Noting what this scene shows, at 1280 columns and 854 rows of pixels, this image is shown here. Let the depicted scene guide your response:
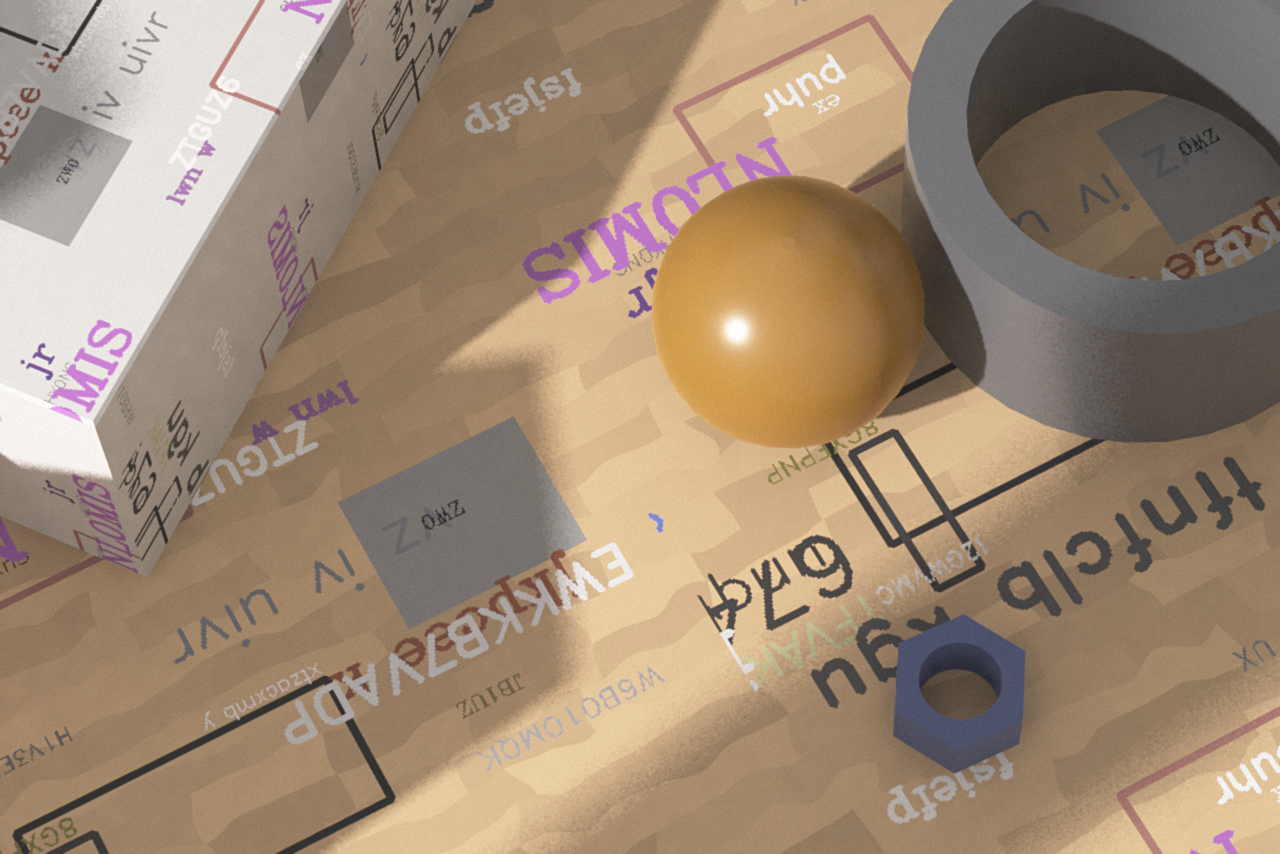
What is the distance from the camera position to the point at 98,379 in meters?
0.728

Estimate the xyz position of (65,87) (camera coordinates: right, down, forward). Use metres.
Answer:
(-0.117, -0.069, 0.759)

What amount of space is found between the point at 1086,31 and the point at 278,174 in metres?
0.179

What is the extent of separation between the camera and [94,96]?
0.758 meters

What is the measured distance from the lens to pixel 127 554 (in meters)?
0.778

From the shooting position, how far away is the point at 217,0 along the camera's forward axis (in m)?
0.768

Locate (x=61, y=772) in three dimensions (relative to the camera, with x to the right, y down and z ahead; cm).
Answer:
(-11.8, 7.1, 76.6)

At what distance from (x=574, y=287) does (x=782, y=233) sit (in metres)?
0.075

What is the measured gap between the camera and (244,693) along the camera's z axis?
773mm

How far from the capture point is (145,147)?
0.752 m

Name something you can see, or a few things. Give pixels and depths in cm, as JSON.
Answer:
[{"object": "ball", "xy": [788, 312], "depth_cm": 74.9}]

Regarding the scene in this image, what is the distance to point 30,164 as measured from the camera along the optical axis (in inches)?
29.57

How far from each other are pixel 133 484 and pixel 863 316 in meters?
0.151

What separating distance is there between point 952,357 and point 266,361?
0.147m

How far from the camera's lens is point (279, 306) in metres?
0.799
